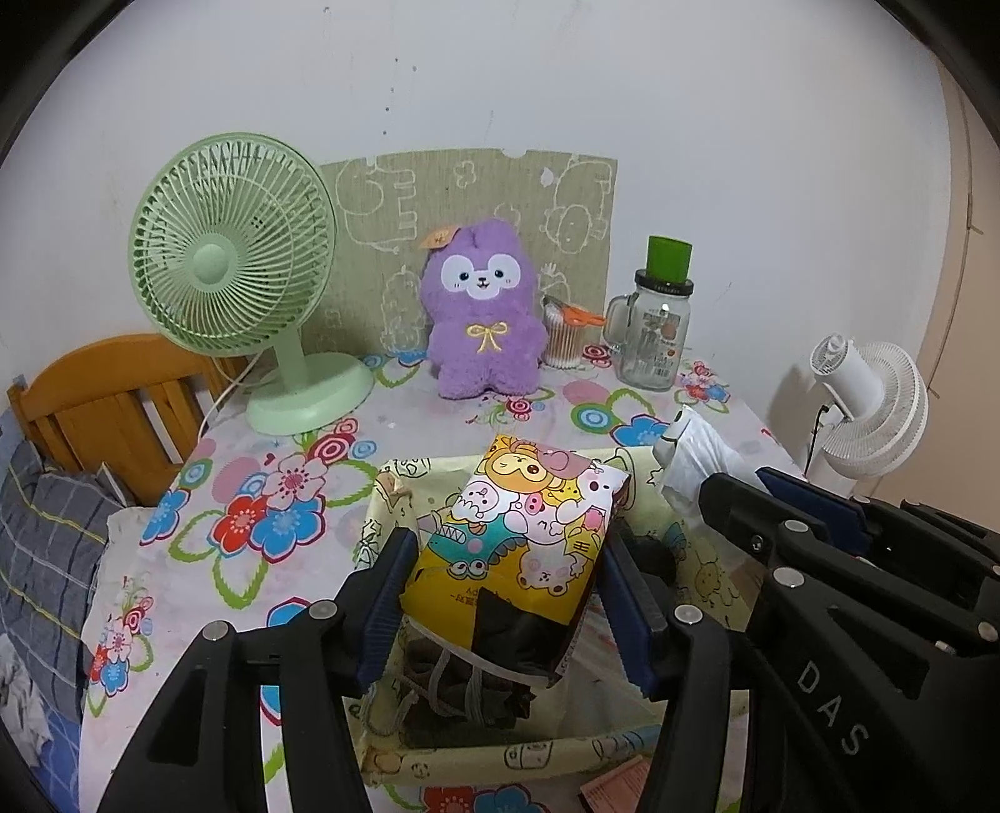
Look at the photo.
Suppose the green desk fan gets bumped rightward in the photo. Does that move it toward the centre?
=> Yes
Would an on-camera flash light the green desk fan more strongly than the purple plush toy?
=> Yes
Switching sharp focus from the green desk fan to the purple plush toy, should the focus distance move nearer or farther?
=> Farther
If I crop a thin strip at a time from the right side, which of the green desk fan or the purple plush toy stays in the picture longer?
=> The green desk fan
